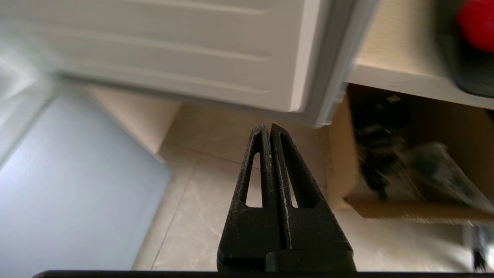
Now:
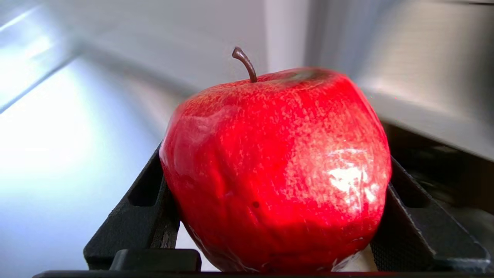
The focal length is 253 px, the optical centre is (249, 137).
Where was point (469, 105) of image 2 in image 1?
[421, 56]
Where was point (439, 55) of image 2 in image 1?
[387, 19]
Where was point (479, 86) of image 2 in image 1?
[423, 38]
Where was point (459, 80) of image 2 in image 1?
[408, 37]
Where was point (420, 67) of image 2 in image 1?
[376, 33]
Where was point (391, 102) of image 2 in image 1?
[363, 67]
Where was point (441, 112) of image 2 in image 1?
[403, 66]
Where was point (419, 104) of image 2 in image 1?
[385, 63]
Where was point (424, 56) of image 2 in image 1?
[377, 22]
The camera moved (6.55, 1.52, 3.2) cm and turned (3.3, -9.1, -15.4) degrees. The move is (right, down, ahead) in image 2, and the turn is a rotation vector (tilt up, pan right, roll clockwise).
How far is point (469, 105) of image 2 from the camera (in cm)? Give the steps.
Match in image 1: (421, 56)
Lens distortion: small
Without the rotation = (421, 56) rotated by (-3.3, 9.1, 15.4) degrees = (501, 122)
Parallax in x = 501 - 469 = 32 px
Pixels from centre = 501 - 249 = 252 px
Depth = (focal length * move right - pixels from centre * move ahead) / parallax = (253 * 6.55 - 252 * 3.2) / 32 = (1657.15 - 806.4) / 32 = 850.75 / 32 = 26.6 cm
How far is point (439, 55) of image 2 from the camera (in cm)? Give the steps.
Match in image 1: (387, 19)
Lens distortion: small
Without the rotation = (387, 19) rotated by (-3.3, 9.1, 15.4) degrees = (469, 73)
Parallax in x = 469 - 439 = 30 px
Pixels from centre = 469 - 249 = 220 px
Depth = (focal length * move right - pixels from centre * move ahead) / parallax = (253 * 6.55 - 220 * 3.2) / 30 = (1657.15 - 704) / 30 = 953.15 / 30 = 31.8 cm
